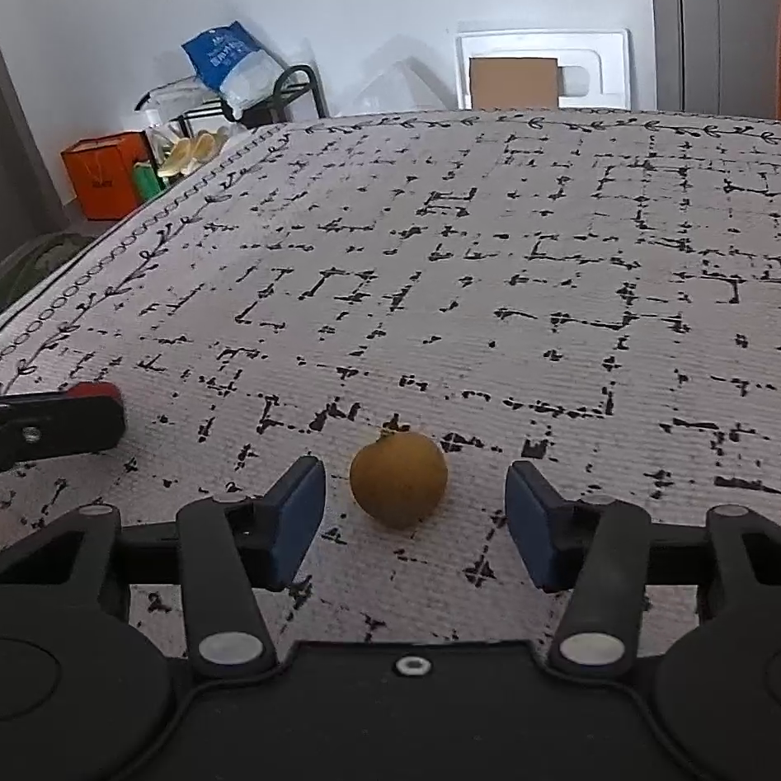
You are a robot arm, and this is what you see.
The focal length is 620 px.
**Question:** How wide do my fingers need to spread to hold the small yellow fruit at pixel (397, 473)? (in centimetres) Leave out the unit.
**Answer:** 2.7

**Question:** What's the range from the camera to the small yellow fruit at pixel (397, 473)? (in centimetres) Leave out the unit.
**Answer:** 15.9

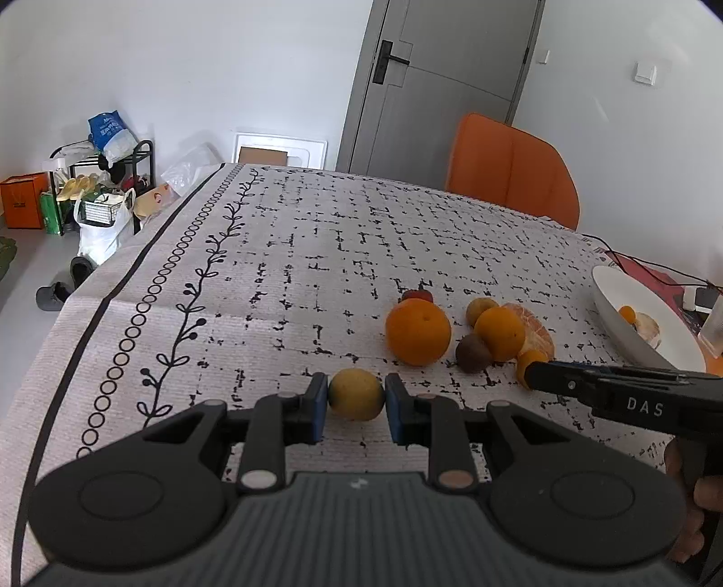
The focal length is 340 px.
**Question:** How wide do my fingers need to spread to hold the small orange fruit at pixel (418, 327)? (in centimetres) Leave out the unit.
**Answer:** 4.2

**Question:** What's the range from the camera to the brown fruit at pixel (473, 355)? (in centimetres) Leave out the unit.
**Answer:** 20.8

